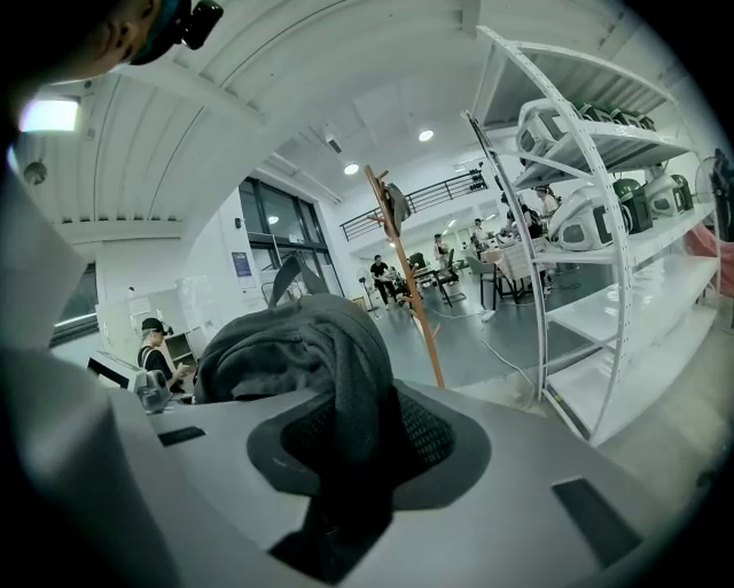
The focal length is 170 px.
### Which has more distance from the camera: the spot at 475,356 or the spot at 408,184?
spot at 408,184

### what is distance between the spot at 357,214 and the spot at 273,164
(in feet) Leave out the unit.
11

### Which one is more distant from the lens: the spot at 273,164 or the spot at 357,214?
spot at 357,214

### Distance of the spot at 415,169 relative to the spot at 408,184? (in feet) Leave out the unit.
2

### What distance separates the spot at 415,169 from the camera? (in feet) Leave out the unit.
18

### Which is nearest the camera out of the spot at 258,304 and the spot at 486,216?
spot at 258,304

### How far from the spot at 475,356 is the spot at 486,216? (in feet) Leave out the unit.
20

